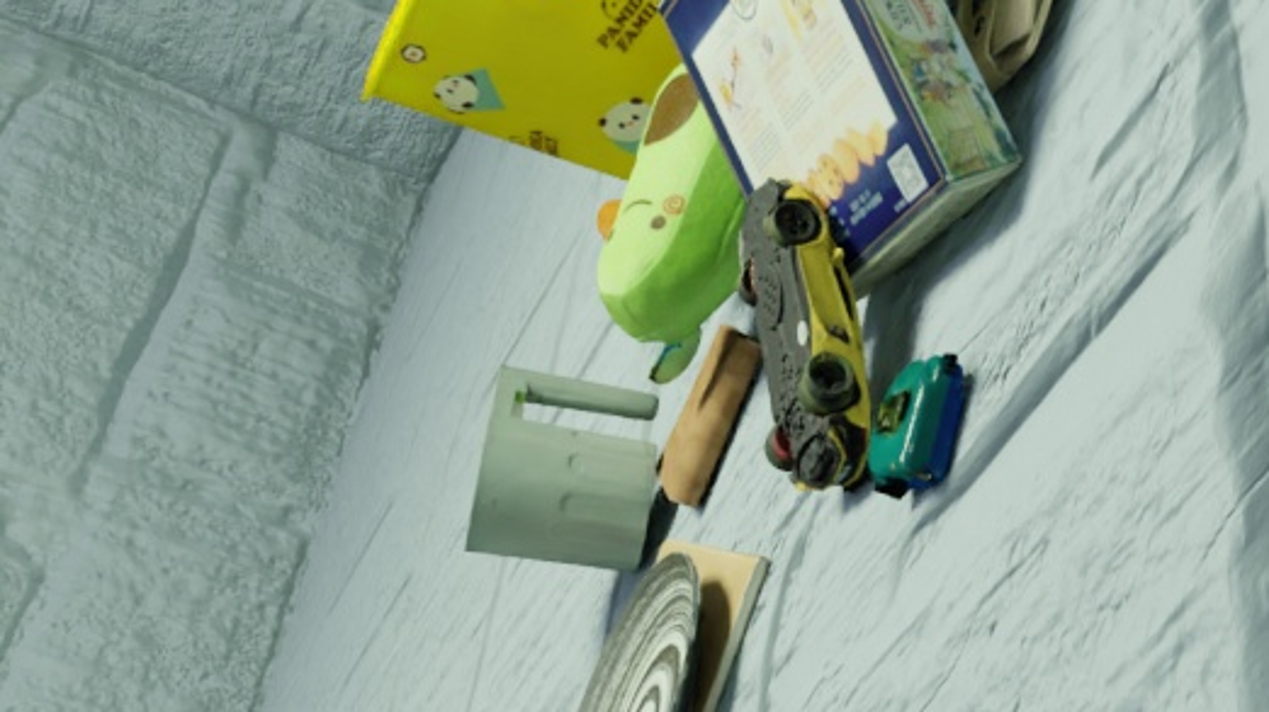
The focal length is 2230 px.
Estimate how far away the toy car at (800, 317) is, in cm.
102.9
